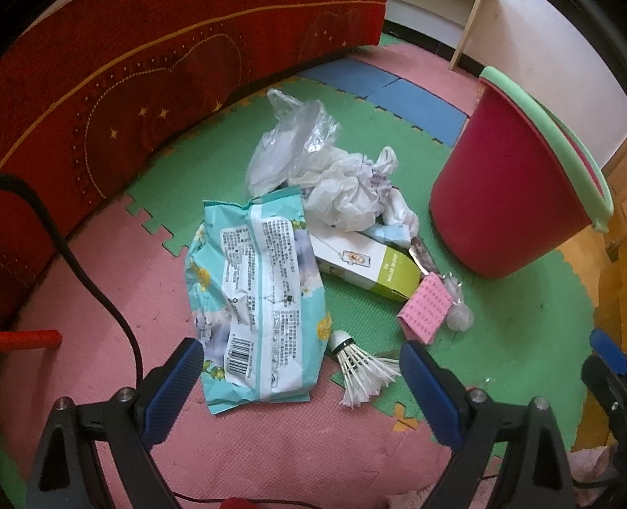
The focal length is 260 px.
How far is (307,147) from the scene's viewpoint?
25.3cm

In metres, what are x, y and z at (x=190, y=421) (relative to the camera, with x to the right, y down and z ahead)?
(-0.130, 0.178, 0.206)

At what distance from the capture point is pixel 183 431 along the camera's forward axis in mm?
199

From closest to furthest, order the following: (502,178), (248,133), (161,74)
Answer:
(502,178), (161,74), (248,133)

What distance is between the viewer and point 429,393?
7.3 centimetres

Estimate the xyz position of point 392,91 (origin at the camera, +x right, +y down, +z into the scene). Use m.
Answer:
(0.246, -0.499, 0.640)

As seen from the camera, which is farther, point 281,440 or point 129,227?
point 129,227

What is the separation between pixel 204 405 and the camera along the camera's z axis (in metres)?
0.219

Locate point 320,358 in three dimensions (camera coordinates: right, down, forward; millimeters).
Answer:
(7, 94, 218)

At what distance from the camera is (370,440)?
0.218 meters

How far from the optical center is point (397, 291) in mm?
277

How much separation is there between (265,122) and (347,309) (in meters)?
0.402

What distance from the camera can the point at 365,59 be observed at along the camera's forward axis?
0.778 m

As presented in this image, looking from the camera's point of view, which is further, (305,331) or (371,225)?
(371,225)

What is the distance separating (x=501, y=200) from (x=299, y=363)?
0.944 ft

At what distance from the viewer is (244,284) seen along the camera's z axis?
229mm

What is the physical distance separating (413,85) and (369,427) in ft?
3.209

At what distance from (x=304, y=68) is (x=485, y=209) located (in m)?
0.671

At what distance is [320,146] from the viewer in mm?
249

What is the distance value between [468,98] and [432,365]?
1219 mm

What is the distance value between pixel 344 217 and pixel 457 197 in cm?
17.1

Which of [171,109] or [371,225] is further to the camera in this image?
[171,109]

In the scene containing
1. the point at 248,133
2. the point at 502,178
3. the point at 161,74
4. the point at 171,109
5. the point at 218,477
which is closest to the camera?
the point at 218,477
